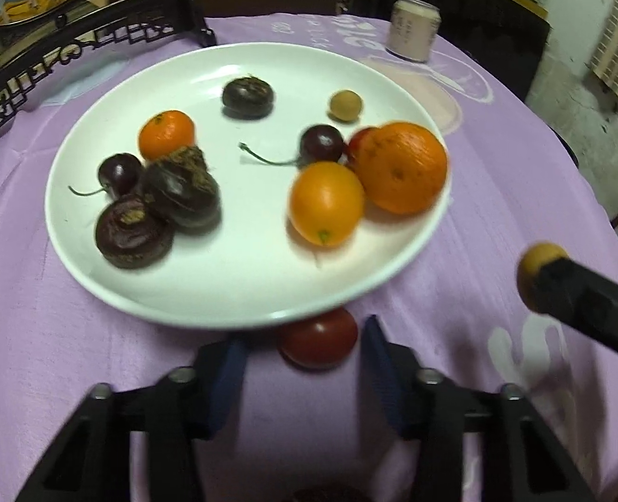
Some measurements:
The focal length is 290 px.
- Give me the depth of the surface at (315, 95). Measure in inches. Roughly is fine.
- 8 in
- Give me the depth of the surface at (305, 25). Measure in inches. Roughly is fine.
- 14 in
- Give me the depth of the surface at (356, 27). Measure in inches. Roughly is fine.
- 15 in
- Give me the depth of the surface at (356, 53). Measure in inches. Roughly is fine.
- 12 in
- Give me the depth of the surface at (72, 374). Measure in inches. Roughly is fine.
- 4 in
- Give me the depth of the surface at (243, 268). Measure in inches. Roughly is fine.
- 5 in
